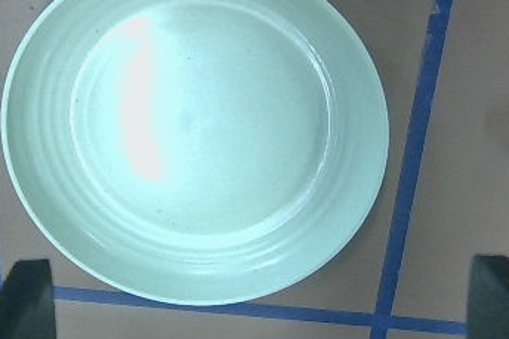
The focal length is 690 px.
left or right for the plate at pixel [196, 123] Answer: Should be left.
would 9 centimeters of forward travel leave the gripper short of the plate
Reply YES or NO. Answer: YES
